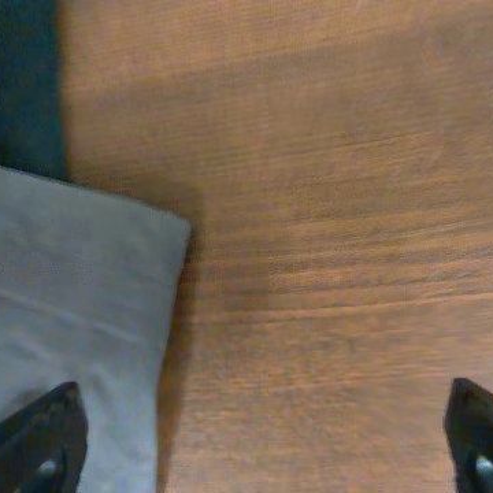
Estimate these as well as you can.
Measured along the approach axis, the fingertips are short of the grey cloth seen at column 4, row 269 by 8.1 centimeters.
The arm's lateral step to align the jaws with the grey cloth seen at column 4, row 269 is 10.4 centimeters left.
